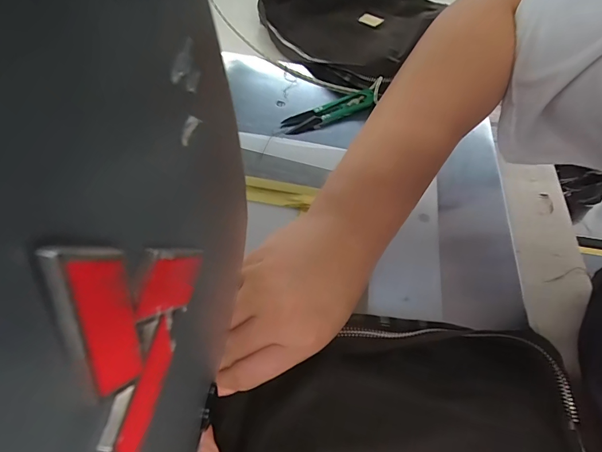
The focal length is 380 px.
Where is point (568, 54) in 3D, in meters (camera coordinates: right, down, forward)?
(0.169, -0.109, 0.240)

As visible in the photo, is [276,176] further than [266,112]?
No

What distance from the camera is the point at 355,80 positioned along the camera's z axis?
0.42 meters

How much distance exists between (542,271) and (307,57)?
335mm

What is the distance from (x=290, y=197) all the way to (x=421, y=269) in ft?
0.41

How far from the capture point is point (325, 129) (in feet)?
1.25

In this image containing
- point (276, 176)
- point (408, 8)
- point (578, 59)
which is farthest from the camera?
point (408, 8)

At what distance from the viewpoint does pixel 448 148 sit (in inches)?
10.71

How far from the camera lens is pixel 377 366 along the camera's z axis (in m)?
0.25

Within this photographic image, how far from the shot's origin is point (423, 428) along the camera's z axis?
0.24 m

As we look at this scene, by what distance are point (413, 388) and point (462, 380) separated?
0.03m

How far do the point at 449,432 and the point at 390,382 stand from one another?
1.75 inches

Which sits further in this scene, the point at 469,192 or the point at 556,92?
the point at 469,192

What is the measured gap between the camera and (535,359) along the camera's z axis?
0.26 meters

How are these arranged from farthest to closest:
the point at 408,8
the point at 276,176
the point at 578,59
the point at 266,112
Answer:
the point at 408,8 > the point at 266,112 > the point at 276,176 > the point at 578,59

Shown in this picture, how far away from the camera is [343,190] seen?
24.8cm

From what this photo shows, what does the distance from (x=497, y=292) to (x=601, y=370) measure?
187mm

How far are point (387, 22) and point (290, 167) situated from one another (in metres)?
0.28

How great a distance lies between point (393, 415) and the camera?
0.792 ft

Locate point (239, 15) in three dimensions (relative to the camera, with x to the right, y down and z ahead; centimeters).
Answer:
(-8.7, -29.5, 53.4)

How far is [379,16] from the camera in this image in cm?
50.3

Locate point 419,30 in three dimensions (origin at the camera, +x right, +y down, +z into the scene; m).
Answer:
(0.138, -0.228, 0.442)

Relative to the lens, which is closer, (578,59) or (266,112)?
(578,59)
